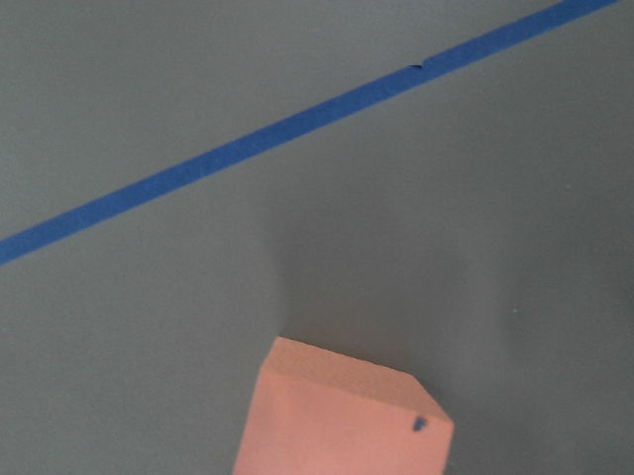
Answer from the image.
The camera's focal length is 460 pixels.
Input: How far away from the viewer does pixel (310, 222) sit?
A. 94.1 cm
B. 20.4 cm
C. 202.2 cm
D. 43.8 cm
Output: B
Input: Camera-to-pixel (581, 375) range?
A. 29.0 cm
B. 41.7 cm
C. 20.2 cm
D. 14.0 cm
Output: C
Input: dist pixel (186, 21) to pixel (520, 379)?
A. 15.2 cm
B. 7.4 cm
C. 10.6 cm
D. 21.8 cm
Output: D
